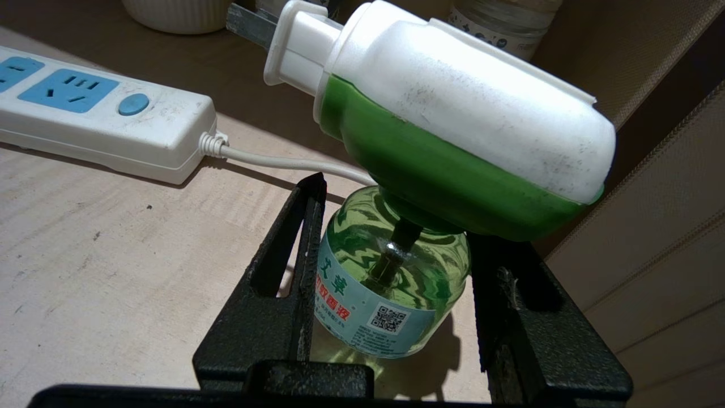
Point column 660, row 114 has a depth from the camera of 0.152 meters.
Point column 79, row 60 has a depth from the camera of 0.271 meters.
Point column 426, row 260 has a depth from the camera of 0.101 meters.
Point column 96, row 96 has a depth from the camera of 0.205 meters.
